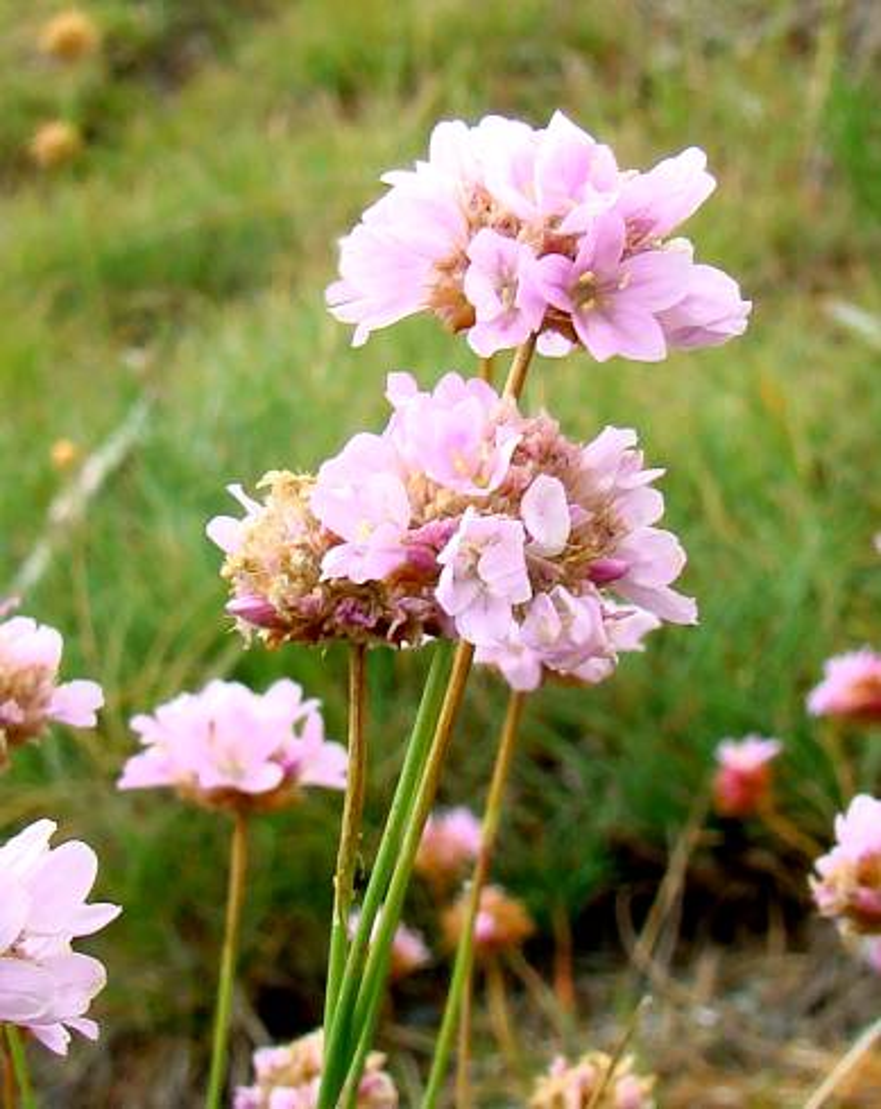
From the image, estimate how long the pink flower cluster at (540, 247) really is.
1 inch
What's the z-distance of the slender stem at (347, 829) from the camera?
8 inches
the small pink flower at (236, 748) vs the pink flower cluster at (540, 247), which is further away
the small pink flower
how long the clump of flowers at (463, 537) in real life
1 inch
